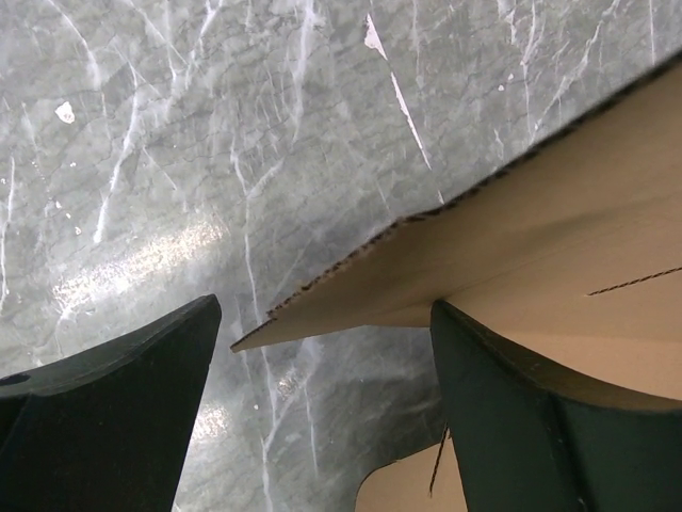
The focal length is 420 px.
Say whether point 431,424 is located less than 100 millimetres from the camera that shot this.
No

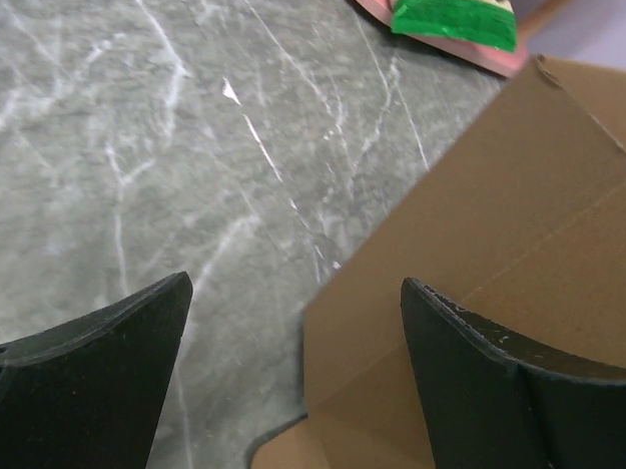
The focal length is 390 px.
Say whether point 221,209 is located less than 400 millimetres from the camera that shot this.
Yes

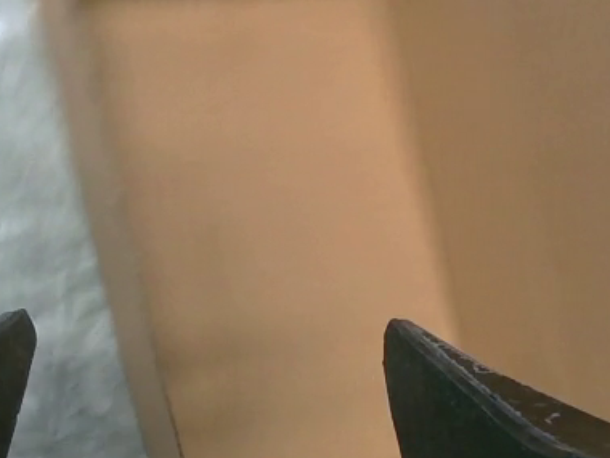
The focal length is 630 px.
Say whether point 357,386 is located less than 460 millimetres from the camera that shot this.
Yes

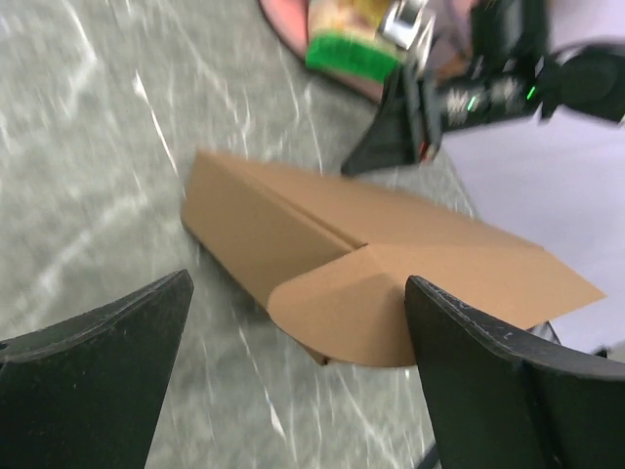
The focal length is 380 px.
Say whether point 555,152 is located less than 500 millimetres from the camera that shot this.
No

